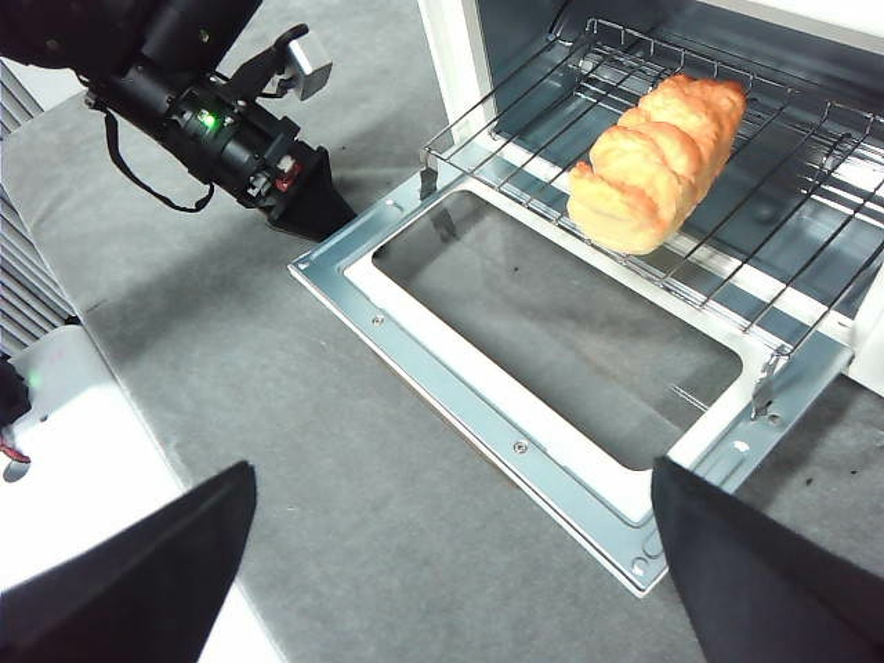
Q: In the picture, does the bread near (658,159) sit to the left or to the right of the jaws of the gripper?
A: Right.
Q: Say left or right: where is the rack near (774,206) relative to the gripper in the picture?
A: Right.
